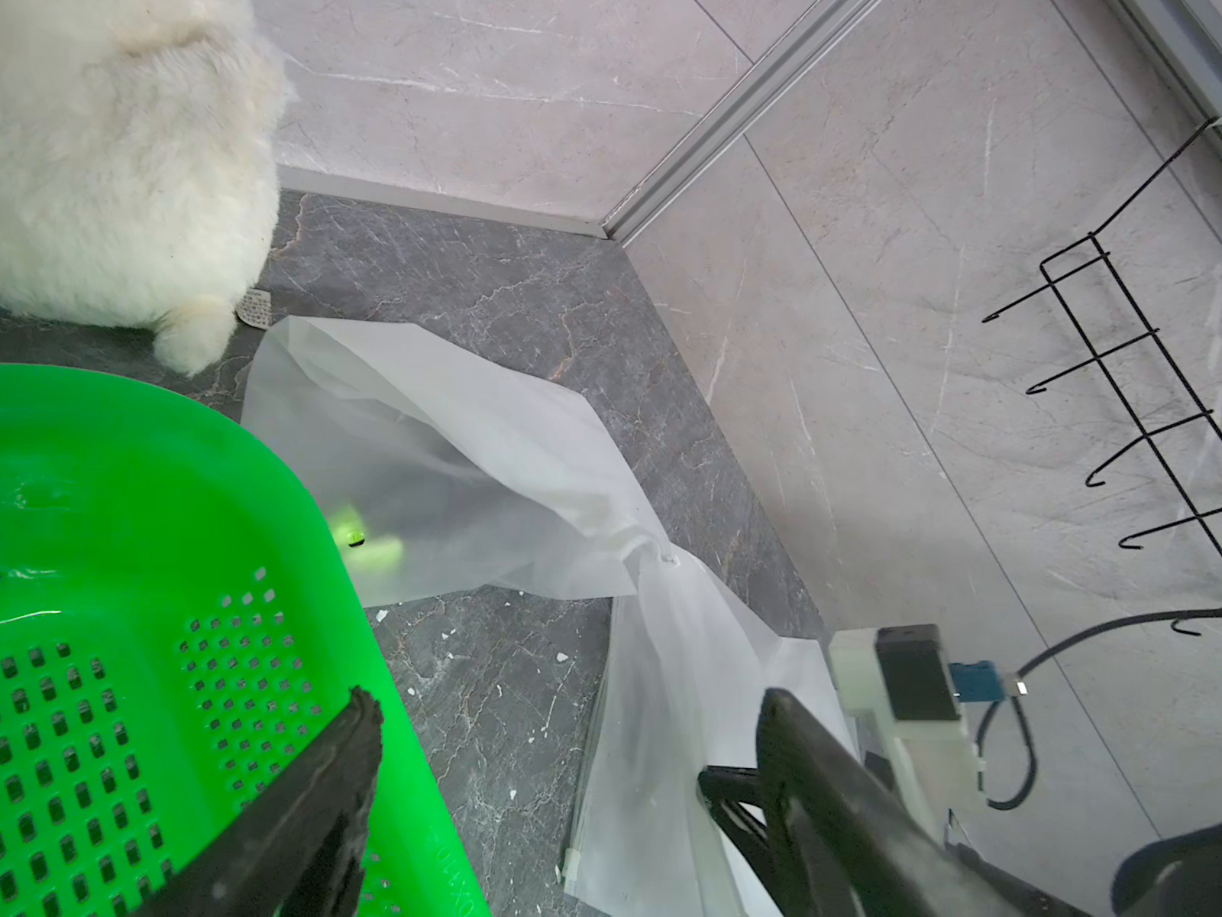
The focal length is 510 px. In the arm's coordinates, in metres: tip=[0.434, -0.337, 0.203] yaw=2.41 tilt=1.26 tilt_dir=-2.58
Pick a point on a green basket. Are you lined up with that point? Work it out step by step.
Green basket: pixel (105, 635)
Going straight down, the gripper lands at: (274, 815)
Offset right in the picture ≈ -0.077 m
Offset up in the picture ≈ 0.047 m
Picture right, in the arm's axes = (cos(yaw), sin(yaw)) = (cos(2.41), sin(2.41)) = (-0.744, 0.668)
Picture up, in the arm's axes = (-sin(yaw), cos(yaw)) = (-0.668, -0.744)
Move = offset right * picture right + offset up * picture up = -0.077 * (-0.744, 0.668) + 0.047 * (-0.668, -0.744) = (0.026, -0.086) m
Goal = tip + move = (0.434, -0.337) + (0.026, -0.086) = (0.460, -0.423) m
Length of the move = sqrt(0.026^2 + (-0.086)^2) = 0.090 m
Lined up (within 0.02 m)? 0.090 >= 0.02, so no
